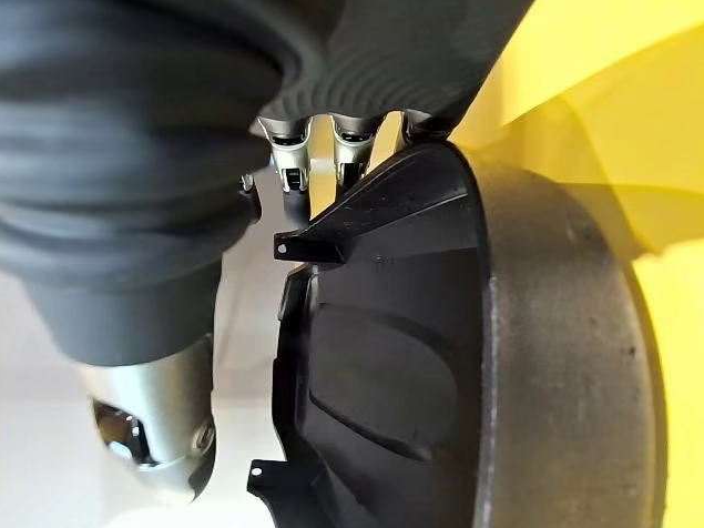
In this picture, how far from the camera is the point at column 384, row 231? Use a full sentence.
The photo places the point at column 384, row 231 at a depth of 18.5 cm.

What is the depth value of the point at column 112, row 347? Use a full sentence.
The point at column 112, row 347 has a depth from the camera of 6.2 cm.

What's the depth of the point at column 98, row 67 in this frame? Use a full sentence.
The depth at the point at column 98, row 67 is 3.9 cm.

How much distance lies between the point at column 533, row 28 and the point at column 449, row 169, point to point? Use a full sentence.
The Euclidean distance from the point at column 533, row 28 to the point at column 449, row 169 measures 7.9 cm.

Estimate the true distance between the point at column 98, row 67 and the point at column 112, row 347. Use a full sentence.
The distance of the point at column 98, row 67 from the point at column 112, row 347 is about 4.7 cm.

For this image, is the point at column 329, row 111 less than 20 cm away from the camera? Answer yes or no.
Yes

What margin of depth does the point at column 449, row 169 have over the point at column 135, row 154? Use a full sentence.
The point at column 449, row 169 is farther from the camera than the point at column 135, row 154 by 6.3 cm.

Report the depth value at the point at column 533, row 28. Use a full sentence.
The point at column 533, row 28 sits 14.1 cm from the camera.

